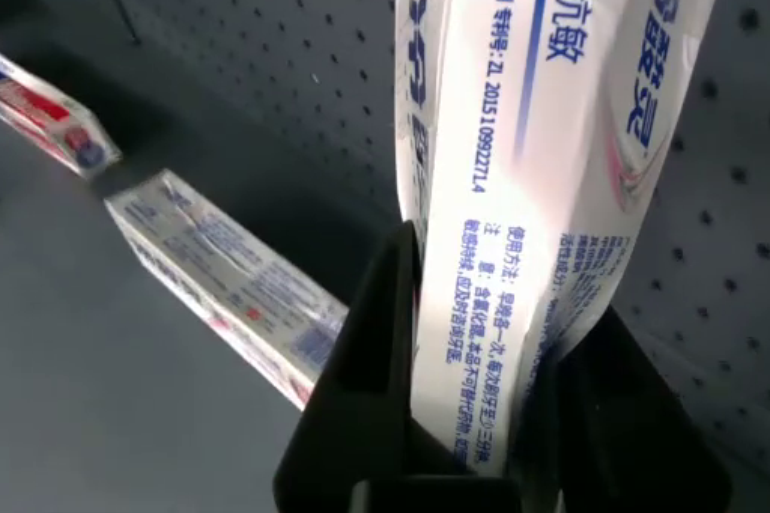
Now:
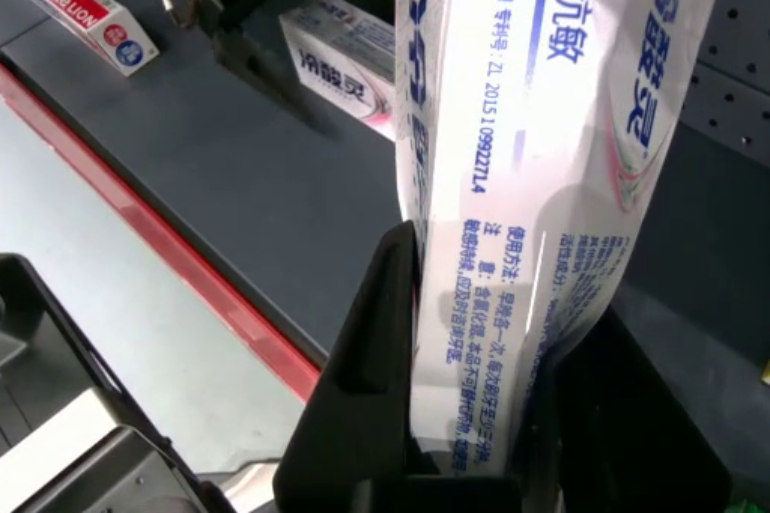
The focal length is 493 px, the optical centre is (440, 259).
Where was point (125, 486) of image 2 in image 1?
out of view
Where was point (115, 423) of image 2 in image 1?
out of view
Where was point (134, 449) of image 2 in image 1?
out of view
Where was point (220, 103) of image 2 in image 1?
[41, 278]
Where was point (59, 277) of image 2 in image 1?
out of view
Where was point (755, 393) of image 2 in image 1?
out of view
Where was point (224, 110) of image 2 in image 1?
[43, 289]
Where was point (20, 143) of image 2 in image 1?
out of view
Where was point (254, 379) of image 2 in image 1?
out of view
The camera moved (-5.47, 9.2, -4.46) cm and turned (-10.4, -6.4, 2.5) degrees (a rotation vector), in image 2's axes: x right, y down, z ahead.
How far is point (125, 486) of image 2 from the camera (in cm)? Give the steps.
In image 1: out of view, so can't triangulate
Depth by eye ≈ 41.2 cm
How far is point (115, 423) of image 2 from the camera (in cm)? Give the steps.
In image 1: out of view, so can't triangulate
Depth by eye ≈ 41.3 cm
